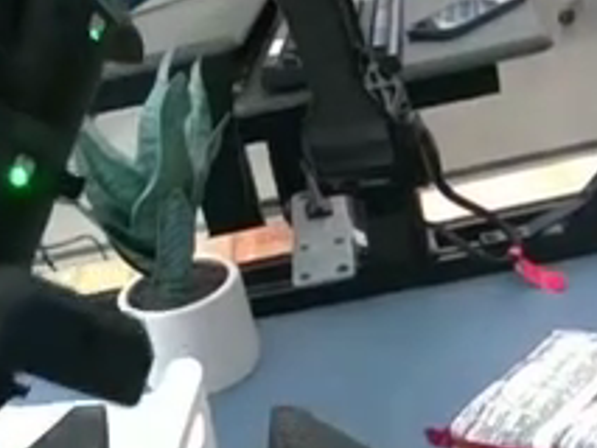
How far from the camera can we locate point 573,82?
356.4 cm

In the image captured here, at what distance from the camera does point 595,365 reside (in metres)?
0.560

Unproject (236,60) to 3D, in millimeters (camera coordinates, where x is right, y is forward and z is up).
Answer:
(-78, 1108, 195)

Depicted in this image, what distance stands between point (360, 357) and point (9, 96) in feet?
1.435

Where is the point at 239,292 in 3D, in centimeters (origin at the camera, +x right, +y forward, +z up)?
(-4.6, 68.3, -5.1)

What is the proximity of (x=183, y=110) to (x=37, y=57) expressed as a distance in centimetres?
30.1

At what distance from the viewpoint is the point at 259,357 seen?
0.708 meters

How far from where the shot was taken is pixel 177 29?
1.187m

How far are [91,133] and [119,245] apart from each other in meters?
0.083

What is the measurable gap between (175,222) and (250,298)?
150mm

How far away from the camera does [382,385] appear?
2.116 ft

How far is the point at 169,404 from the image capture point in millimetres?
533

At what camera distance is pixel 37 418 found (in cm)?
58.9

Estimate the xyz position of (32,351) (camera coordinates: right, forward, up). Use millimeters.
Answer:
(-71, 234, -34)

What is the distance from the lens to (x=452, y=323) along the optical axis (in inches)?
27.49

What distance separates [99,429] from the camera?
94 mm
